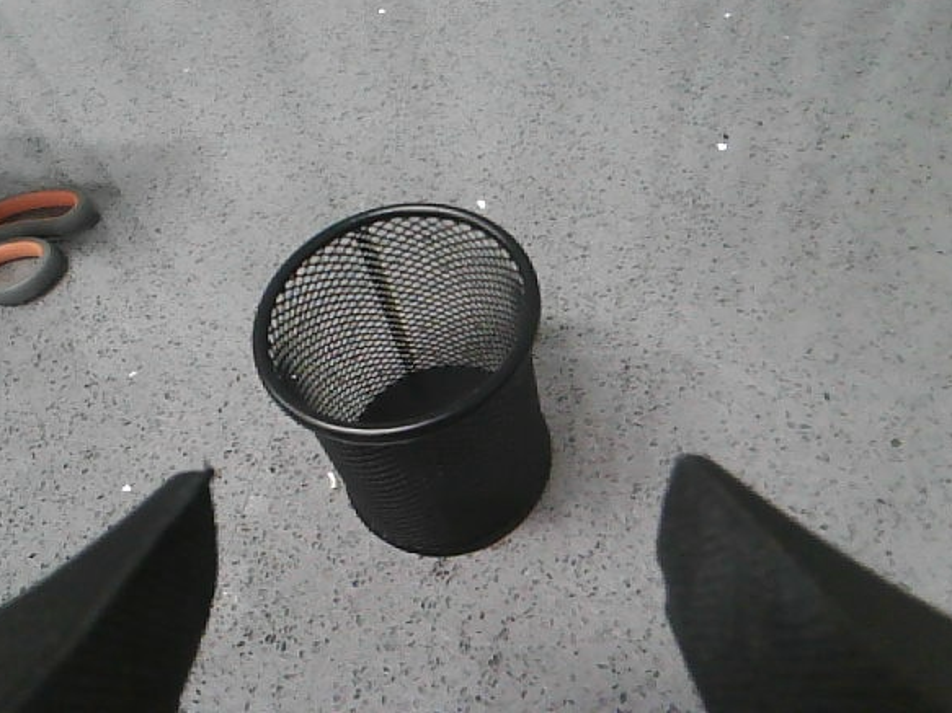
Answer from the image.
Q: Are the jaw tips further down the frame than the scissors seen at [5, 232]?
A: Yes.
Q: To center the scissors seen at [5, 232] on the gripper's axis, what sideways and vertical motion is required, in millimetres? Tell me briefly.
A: The gripper should go 229 mm left and 44 mm down.
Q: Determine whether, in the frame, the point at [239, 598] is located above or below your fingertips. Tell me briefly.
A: In the frame, the point at [239, 598] is below the fingertips.
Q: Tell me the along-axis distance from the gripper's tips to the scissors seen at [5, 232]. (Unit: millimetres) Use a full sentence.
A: Depth-wise, along the approach, the scissors seen at [5, 232] lie in front of the fingers by 321 mm.
